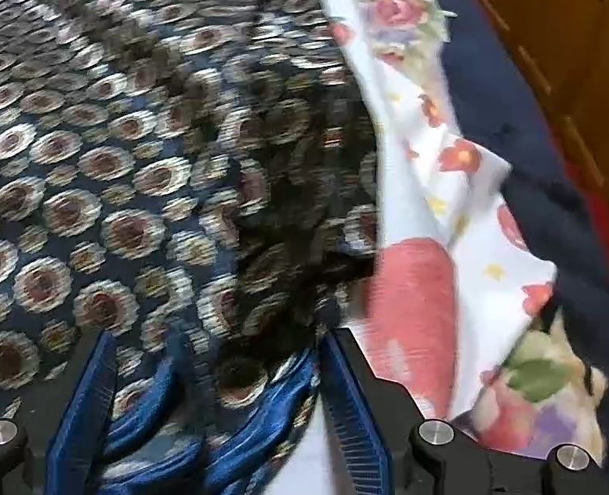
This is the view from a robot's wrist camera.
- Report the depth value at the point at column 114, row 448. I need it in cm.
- 9.0 centimetres
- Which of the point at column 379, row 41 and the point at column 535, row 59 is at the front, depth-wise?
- The point at column 379, row 41
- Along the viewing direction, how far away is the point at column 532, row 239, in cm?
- 43.0 centimetres
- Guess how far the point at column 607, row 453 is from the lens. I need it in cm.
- 30.2 centimetres
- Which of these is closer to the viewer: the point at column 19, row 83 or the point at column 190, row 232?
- The point at column 190, row 232
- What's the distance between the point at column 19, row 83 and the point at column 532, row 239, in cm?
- 43.1 centimetres
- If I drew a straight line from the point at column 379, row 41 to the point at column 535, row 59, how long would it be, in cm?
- 93.5 centimetres
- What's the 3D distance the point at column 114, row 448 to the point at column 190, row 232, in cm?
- 5.5 centimetres
